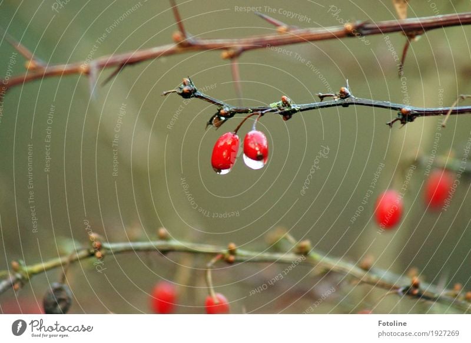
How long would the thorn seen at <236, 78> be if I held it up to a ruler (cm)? Judging from the image, the thorn seen at <236, 78> is about 1.2 centimeters long.
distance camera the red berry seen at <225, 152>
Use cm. From the viewpoint of this photo, the red berry seen at <225, 152> is 15.7 centimeters away.
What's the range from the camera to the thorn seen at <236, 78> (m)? The thorn seen at <236, 78> appears at a camera distance of 0.175 meters.
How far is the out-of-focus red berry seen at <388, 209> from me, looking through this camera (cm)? The camera sees the out-of-focus red berry seen at <388, 209> at a depth of 19.9 centimeters.
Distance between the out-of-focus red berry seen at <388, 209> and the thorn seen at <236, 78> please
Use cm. The segment joining the out-of-focus red berry seen at <388, 209> and the thorn seen at <236, 78> has a length of 5.8 centimeters.
